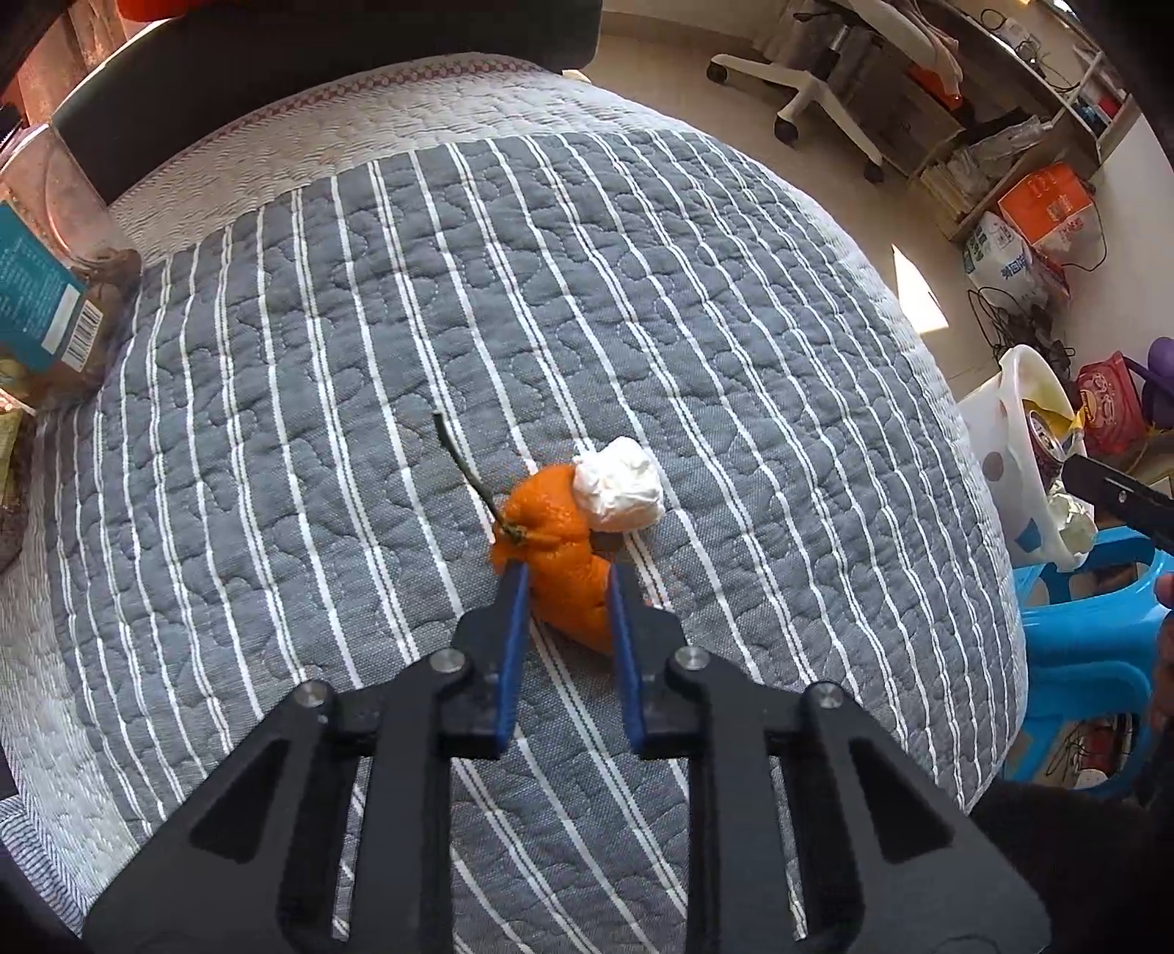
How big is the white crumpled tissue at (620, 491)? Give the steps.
Real size ≈ 2.9 cm
Endpoints: (602, 449), (638, 530)
Size in pixels = sqrt((638 - 602)^2 + (530 - 449)^2) = 89 px
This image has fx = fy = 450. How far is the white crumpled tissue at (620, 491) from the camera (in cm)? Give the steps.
Distance from the camera = focal length * real size / size in pixels = 450 * 2.9 / 89 = 14.7 cm
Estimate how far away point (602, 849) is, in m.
0.115
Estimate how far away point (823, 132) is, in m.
0.913
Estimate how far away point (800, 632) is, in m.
0.153
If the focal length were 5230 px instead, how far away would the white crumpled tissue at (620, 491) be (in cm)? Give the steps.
Distance from the camera = focal length * real size / size in pixels = 5230 * 2.9 / 89 = 170.4 cm
